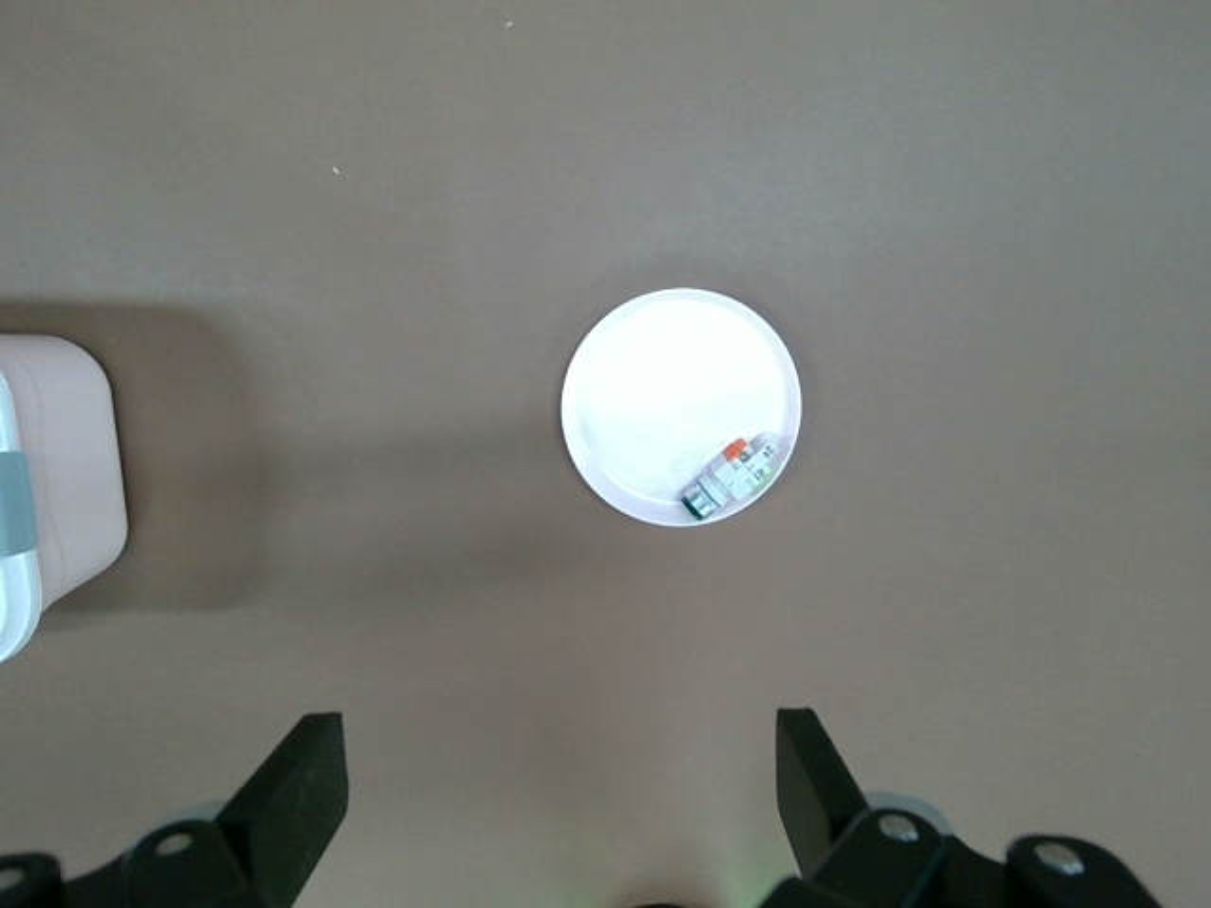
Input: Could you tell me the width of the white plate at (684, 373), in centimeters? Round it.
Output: 18 cm
